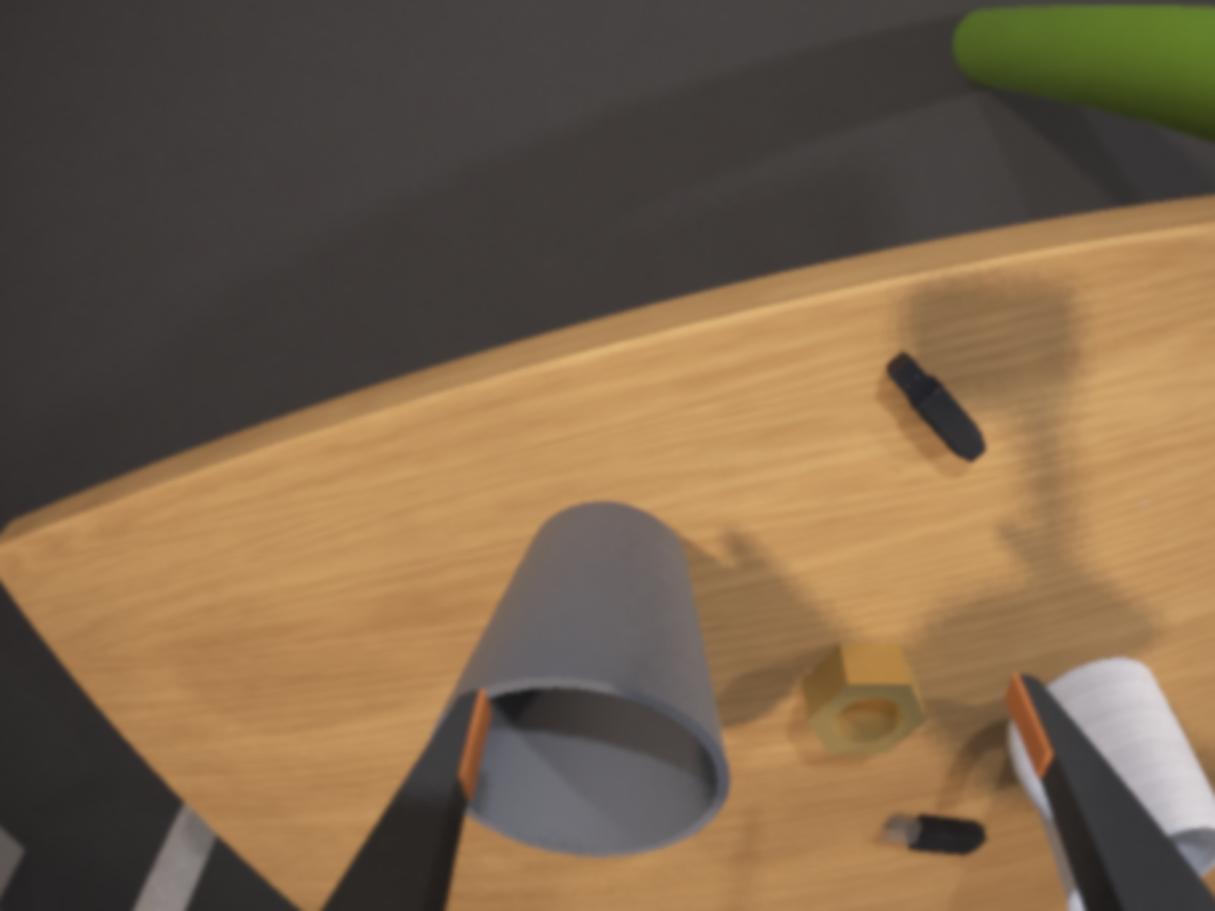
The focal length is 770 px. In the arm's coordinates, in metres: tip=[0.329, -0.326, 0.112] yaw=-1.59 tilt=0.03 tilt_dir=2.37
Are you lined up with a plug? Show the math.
Plug: at (938, 407)
Going straight down, the gripper lands at: (726, 363)
Gap right in the image ≈ 0.058 m
Gap up in the image ≈ -0.008 m
Image right, in the arm's axes = (cos(yaw), sin(yaw)) = (cos(-1.59), sin(-1.59)) = (-0.019, -1.000)
Image up, in the arm's axes = (-sin(yaw), cos(yaw)) = (1.000, -0.019)
Move = gap right × image right + gap up × image up = 0.058 × (-0.019, -1.000) + (-0.008) × (1.000, -0.019) = (-0.009, -0.058) m
New position = tip + move = (0.329, -0.326) + (-0.009, -0.058) = (0.320, -0.384) m
Length of the move = √((-0.009)² + (-0.058)²) = 0.059 m
Lined up (within 0.02 m)? 0.059 ≥ 0.02, so no
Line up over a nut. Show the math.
Nut: at (861, 679)
Going straight down, the gripper lands at: (726, 363)
Gap right in the image ≈ 0.047 m
Gap up in the image ≈ -0.106 m
Image right, in the arm's axes = (cos(yaw), sin(yaw)) = (cos(-1.59), sin(-1.59)) = (-0.019, -1.000)
Image up, in the arm's axes = (-sin(yaw), cos(yaw)) = (1.000, -0.019)
Move = gap right × image right + gap up × image up = 0.047 × (-0.019, -1.000) + (-0.106) × (1.000, -0.019) = (-0.107, -0.045) m
New position = tip + move = (0.329, -0.326) + (-0.107, -0.045) = (0.222, -0.371) m
Length of the move = √((-0.107)² + (-0.045)²) = 0.116 m
Lined up before moving (within 0.02 m)? 0.116 ≥ 0.02, so no
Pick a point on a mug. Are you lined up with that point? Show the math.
Mug: at (1138, 754)
Going straight down, the gripper lands at: (726, 363)
Gap right in the image ≈ 0.151 m
Gap up in the image ≈ -0.124 m
Image right, in the arm's axes = (cos(yaw), sin(yaw)) = (cos(-1.59), sin(-1.59)) = (-0.019, -1.000)
Image up, in the arm's axes = (-sin(yaw), cos(yaw)) = (1.000, -0.019)
Move = gap right × image right + gap up × image up = 0.151 × (-0.019, -1.000) + (-0.124) × (1.000, -0.019) = (-0.127, -0.149) m
New position = tip + move = (0.329, -0.326) + (-0.127, -0.149) = (0.202, -0.475) m
Length of the move = √((-0.127)² + (-0.149)²) = 0.196 m
Lined up (within 0.02 m)? 0.196 ≥ 0.02, so no
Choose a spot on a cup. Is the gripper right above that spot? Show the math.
Cup: at (586, 744)
Going straight down, the gripper lands at: (726, 363)
Gap right in the image ≈ -0.042 m
Gap up in the image ≈ -0.101 m
Image right, in the arm's axes = (cos(yaw), sin(yaw)) = (cos(-1.59), sin(-1.59)) = (-0.019, -1.000)
Image up, in the arm's axes = (-sin(yaw), cos(yaw)) = (1.000, -0.019)
Move = gap right × image right + gap up × image up = -0.042 × (-0.019, -1.000) + (-0.101) × (1.000, -0.019) = (-0.100, 0.044) m
New position = tip + move = (0.329, -0.326) + (-0.100, 0.044) = (0.229, -0.282) m
Length of the move = √((-0.100)² + 0.044²) = 0.109 m
Lined up (within 0.02 m)? 0.109 ≥ 0.02, so no
